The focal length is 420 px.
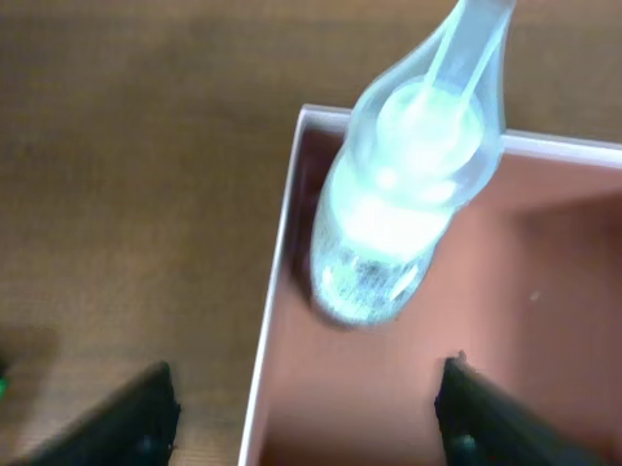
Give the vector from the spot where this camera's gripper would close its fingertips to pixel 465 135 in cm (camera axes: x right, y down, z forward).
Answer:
(3.7, -5.7, 0.3)

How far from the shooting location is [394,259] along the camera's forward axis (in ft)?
0.454

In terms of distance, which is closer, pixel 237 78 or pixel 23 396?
pixel 23 396

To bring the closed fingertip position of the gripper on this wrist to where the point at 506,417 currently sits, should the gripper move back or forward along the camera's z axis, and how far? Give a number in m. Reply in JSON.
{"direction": "back", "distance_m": 0.029}

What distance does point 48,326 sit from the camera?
0.248m

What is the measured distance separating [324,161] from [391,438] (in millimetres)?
157

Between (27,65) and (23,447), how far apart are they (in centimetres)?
25.1

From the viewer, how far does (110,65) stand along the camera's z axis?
0.968ft

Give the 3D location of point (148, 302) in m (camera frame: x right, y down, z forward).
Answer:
(-0.097, 0.042, 0.251)

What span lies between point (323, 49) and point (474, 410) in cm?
27.6

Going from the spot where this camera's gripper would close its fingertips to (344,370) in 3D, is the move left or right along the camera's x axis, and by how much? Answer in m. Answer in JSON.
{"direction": "right", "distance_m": 0.020}

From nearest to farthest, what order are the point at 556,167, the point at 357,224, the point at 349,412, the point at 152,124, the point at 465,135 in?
1. the point at 465,135
2. the point at 357,224
3. the point at 556,167
4. the point at 349,412
5. the point at 152,124

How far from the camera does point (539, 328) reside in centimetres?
24.5

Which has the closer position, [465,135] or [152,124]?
[465,135]

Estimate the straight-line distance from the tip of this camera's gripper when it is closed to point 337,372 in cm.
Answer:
15.5

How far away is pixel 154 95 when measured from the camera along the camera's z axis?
0.946 ft

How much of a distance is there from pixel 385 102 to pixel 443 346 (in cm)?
18.3

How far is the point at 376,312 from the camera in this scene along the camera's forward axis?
0.508 feet

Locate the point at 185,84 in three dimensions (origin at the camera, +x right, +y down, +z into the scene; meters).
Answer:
(-0.086, -0.102, 0.290)

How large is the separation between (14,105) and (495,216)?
32.9 centimetres

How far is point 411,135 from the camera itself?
99mm

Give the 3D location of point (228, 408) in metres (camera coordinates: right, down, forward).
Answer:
(-0.046, 0.099, 0.236)

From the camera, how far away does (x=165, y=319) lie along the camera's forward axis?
9.80 inches

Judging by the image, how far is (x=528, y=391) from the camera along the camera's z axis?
9.32 inches

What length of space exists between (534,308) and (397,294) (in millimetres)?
141

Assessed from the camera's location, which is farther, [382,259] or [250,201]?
[250,201]

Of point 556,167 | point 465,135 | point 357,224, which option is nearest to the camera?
point 465,135
